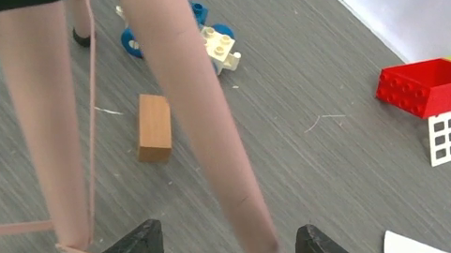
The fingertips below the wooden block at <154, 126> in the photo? yes
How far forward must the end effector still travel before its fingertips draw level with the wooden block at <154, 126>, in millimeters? roughly 157 mm
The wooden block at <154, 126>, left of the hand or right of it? left
